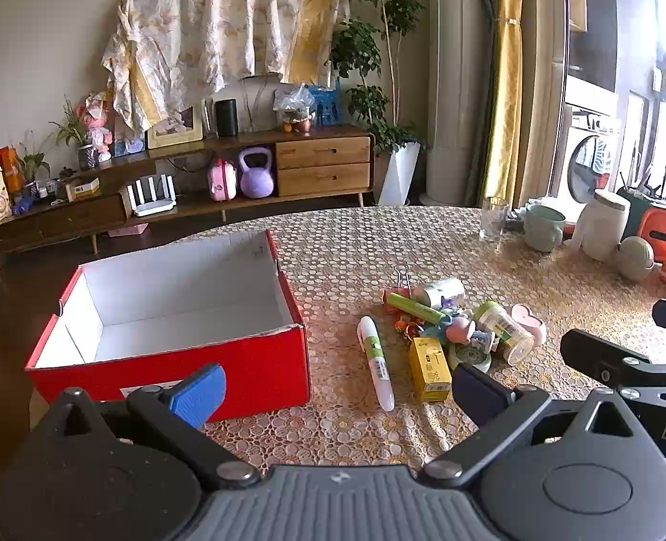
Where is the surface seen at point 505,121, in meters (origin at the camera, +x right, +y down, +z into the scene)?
(0.892, -0.785, 1.587)

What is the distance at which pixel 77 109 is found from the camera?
1.593 meters

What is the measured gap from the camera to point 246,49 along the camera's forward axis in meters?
1.542

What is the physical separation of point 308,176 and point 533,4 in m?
1.522

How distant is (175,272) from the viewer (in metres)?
0.467

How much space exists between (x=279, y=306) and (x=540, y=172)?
5.682ft

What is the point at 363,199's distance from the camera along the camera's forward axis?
6.733 ft

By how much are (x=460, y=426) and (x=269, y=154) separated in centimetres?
168.0

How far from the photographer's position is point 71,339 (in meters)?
0.354

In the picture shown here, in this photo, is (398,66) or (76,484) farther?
(398,66)

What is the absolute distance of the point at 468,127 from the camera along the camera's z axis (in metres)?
1.786

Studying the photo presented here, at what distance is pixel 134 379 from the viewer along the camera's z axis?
0.284 meters

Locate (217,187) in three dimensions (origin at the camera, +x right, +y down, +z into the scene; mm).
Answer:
(-594, -431, 1742)

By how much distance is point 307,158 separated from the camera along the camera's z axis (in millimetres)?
1726

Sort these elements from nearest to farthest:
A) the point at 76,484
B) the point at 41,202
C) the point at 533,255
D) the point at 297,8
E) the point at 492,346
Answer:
the point at 76,484, the point at 492,346, the point at 533,255, the point at 297,8, the point at 41,202

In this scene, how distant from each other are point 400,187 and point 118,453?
194.6cm

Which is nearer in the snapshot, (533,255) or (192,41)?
(533,255)

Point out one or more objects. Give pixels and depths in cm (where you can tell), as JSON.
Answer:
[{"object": "yellow carton", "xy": [430, 368], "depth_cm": 34.7}, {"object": "white pen", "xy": [375, 362], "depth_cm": 37.7}, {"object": "clear jar", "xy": [505, 331]}, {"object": "worktop", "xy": [391, 245], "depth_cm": 64.4}]
